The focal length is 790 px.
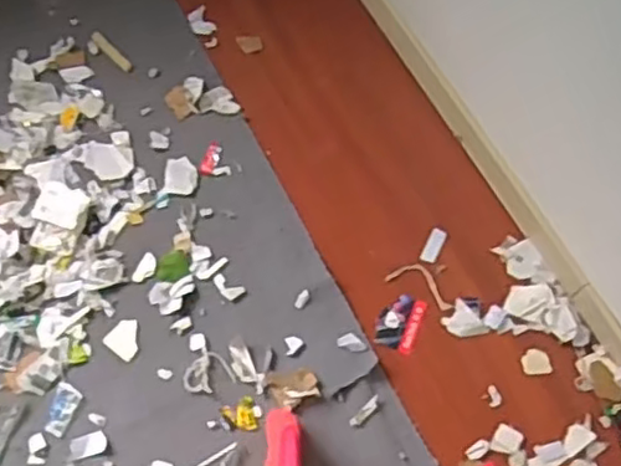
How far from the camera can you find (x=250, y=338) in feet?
4.550

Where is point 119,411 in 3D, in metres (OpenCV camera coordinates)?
(-0.328, 0.308, 1.354)

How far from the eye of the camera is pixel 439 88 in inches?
58.06

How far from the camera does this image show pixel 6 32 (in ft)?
5.123

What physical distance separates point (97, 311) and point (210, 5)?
64.8 centimetres

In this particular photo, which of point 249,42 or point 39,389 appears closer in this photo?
point 39,389

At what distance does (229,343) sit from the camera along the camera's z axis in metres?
1.381

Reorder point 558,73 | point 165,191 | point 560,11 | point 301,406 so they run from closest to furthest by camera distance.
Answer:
point 560,11, point 558,73, point 301,406, point 165,191

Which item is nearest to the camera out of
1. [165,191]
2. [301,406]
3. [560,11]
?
[560,11]

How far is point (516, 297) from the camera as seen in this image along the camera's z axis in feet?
4.543

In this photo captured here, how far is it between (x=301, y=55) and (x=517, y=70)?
494 millimetres

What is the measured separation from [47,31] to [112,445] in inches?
32.36

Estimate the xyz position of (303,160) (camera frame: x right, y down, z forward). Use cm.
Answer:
(-1.3, -13.5, 147.6)

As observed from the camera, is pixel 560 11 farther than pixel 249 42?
No

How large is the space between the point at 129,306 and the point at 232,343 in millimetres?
201

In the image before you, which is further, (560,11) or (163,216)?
(163,216)

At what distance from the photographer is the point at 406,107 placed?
148.5 cm

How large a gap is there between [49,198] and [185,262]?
11.26 inches

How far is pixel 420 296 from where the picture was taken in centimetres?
140.9

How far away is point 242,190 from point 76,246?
1.053 feet

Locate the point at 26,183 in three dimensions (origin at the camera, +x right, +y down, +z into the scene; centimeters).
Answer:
(-53.1, -9.3, 146.4)

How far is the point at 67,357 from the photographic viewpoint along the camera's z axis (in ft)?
4.524

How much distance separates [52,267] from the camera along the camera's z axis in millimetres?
1425
